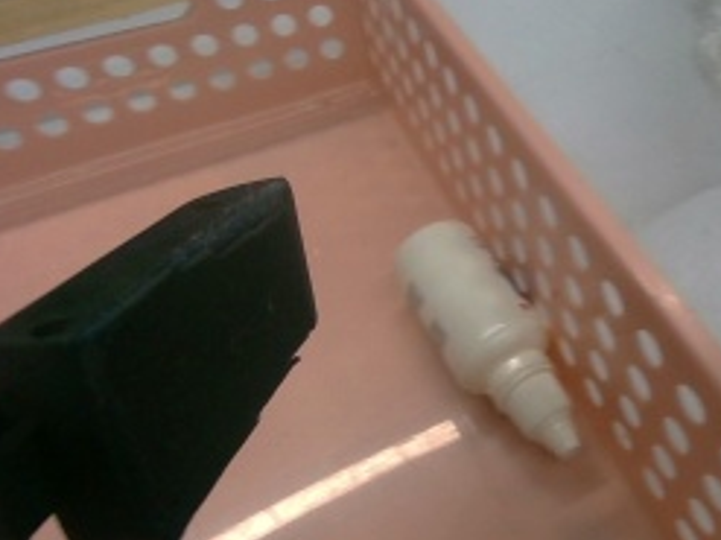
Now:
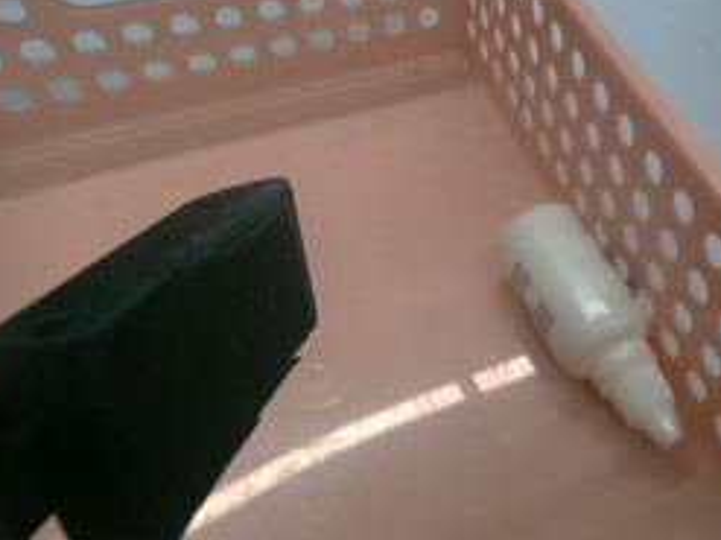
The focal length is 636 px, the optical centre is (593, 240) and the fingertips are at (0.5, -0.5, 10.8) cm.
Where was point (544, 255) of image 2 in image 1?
[434, 273]
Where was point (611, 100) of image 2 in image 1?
[480, 113]
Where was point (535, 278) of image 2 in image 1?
[427, 297]
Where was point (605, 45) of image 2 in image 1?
[468, 59]
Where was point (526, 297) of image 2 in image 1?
[421, 317]
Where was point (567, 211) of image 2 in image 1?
[462, 227]
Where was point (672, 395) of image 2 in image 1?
[569, 403]
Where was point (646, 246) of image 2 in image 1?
[531, 256]
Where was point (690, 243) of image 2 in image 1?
[560, 249]
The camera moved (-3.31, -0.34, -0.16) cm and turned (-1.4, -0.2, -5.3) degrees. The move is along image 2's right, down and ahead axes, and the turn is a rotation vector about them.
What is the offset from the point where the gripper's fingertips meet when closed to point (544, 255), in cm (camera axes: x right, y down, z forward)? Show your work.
In image 1: (434, 273)
Lens distortion: small
Without the rotation = (434, 273) rotated by (1.4, 0.2, 5.3) degrees = (435, 243)
Parallax in x = 435 - 544 = -109 px
Pixels from centre = 435 - 593 = -158 px
Depth = (focal length × move right - pixels from centre × move ahead) / parallax = (636 × (-3.31) - (-158) × (-0.16)) / (-109) = (-2105.16 - 25.28) / (-109) = -2130.44 / (-109) = 19.5 cm
Right of the camera = (x - centre x) × depth / focal length = (544 - 593) × 19.5 / 636 = -1.5 cm
Down from the camera = (y - centre y) × depth / focal length = (255 - 240) × 19.5 / 636 = 0.5 cm
From the fingertips = (right, down, depth) - fingertips = (-1.5, 0.5, 19.5) - (0.5, -0.5, 10.8) = (-2.0, 1.0, 8.7) cm
Between the fingers? no
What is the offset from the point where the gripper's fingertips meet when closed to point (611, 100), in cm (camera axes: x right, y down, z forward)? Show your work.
In image 1: (480, 113)
Lens distortion: small
Without the rotation = (480, 113) rotated by (1.4, 0.2, 5.3) degrees = (495, 87)
Parallax in x = 495 - 611 = -116 px
Pixels from centre = 495 - 593 = -98 px
Depth = (focal length × move right - pixels from centre × move ahead) / parallax = (636 × (-3.31) - (-98) × (-0.16)) / (-116) = (-2105.16 - 15.68) / (-116) = -2120.84 / (-116) = 18.3 cm
Right of the camera = (x - centre x) × depth / focal length = (611 - 593) × 18.3 / 636 = 0.5 cm
Down from the camera = (y - centre y) × depth / focal length = (100 - 240) × 18.3 / 636 = -4.0 cm
From the fingertips = (right, down, depth) - fingertips = (0.5, -4.0, 18.3) - (0.5, -0.5, 10.8) = (0.0, -3.5, 7.5) cm
Between the fingers? no
